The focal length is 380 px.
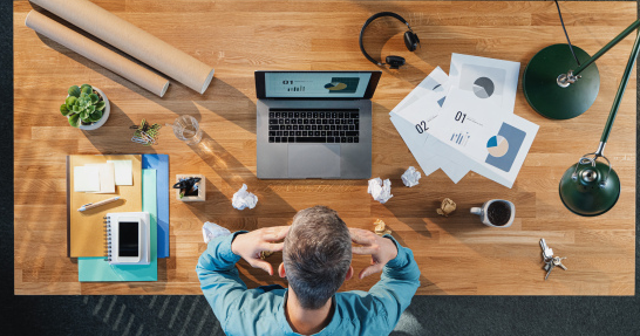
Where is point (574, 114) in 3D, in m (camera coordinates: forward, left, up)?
(1.37, -0.94, 0.20)

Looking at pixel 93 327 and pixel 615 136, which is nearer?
pixel 615 136

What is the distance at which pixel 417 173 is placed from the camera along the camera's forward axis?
4.51ft

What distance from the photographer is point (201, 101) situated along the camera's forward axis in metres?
1.42

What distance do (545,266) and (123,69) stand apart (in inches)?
67.2

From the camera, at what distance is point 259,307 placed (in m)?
1.19

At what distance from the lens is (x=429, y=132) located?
55.6 inches

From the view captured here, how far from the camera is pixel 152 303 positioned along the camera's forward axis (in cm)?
217

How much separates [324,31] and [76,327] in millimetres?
2169

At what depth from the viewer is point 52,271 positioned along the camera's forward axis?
141cm

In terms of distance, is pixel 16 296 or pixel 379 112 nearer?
pixel 379 112

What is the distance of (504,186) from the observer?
141cm

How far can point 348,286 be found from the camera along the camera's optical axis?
1.39 meters

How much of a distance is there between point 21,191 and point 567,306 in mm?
2732

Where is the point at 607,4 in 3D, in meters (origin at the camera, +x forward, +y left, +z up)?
(1.39, -1.07, 0.61)

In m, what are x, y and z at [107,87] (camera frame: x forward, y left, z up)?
(1.42, 0.80, 0.30)

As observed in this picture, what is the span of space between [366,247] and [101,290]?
3.31 feet

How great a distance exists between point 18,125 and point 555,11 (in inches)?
80.8

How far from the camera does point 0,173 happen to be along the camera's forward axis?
2.26 m

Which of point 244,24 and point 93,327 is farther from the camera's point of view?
point 93,327

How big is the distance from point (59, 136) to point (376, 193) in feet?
3.94
